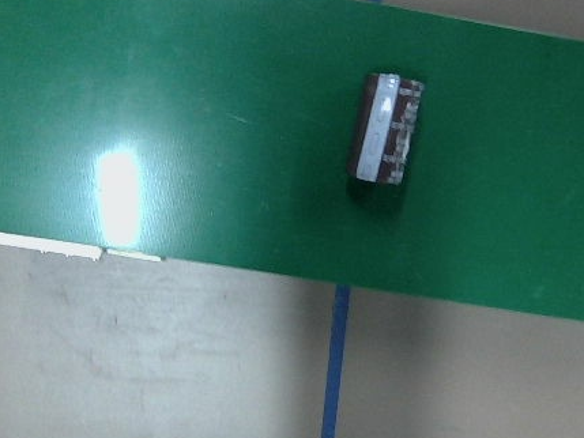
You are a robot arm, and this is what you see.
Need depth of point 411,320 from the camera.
43.0cm
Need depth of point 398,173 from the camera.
32.9cm
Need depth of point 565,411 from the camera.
44.6cm
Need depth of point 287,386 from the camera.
43.8cm
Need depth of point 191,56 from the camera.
32.6cm
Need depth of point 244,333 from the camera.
42.9cm
